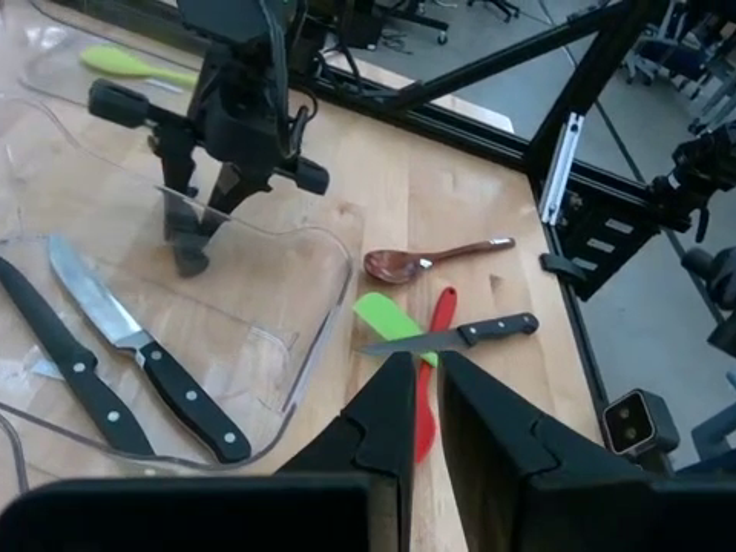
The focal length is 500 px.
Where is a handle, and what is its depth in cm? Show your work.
Location: (198, 413)
Edges: (178, 418), (206, 392)
Apparent size = sqrt((206 - 178)^2 + (418 - 392)^2) = 38 px
Physical size ≈ 2.1 cm
Depth = focal length * physical size / apparent size = 500 * 2.1 / 38 = 27.6 cm
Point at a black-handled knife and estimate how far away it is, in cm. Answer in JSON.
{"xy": [488, 330], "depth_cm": 42.2}
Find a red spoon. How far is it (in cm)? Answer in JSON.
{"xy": [443, 312], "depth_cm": 43.3}
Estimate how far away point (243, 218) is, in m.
0.442
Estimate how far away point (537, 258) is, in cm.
56.1
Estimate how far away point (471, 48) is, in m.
3.465
